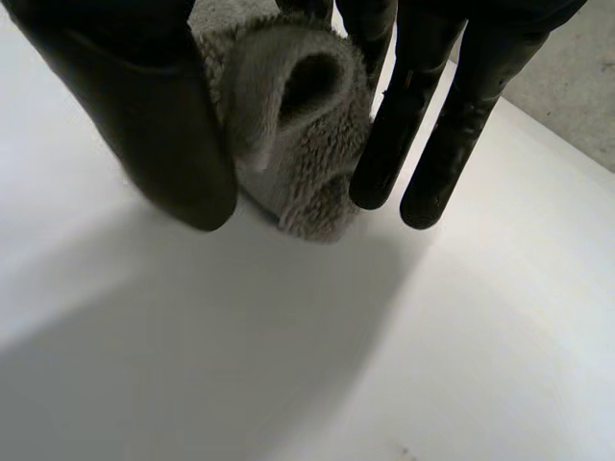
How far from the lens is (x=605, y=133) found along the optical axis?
56.0 centimetres

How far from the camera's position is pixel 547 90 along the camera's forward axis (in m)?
0.580

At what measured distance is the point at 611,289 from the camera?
23.9 centimetres

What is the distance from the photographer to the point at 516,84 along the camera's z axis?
59.8 centimetres

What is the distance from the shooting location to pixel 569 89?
0.565 metres

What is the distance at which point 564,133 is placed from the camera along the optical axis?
1.927ft

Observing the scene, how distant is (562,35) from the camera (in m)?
0.546
